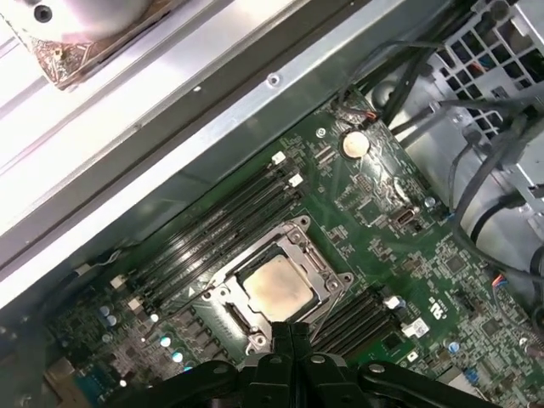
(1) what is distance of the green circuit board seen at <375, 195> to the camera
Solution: I'd say 0.262 m.
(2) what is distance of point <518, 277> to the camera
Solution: I'd say 0.275 m.
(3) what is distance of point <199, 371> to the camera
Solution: I'd say 0.104 m.
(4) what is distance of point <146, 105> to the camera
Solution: I'd say 0.284 m.
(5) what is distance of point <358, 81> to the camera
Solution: I'd say 0.271 m.
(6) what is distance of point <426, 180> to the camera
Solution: I'd say 0.258 m.
